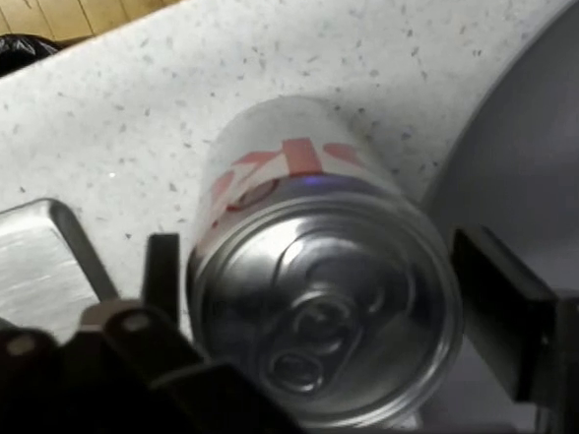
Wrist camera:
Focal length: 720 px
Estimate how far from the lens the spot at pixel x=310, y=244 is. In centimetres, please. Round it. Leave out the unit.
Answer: 14
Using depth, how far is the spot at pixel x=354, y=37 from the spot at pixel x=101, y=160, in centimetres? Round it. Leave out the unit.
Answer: 9
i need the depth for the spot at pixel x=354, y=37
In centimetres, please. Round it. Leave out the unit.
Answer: 23
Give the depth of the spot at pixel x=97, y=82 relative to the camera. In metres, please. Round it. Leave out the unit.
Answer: 0.23
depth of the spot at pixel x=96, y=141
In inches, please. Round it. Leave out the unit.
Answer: 9
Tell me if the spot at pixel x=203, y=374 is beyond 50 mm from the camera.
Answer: yep
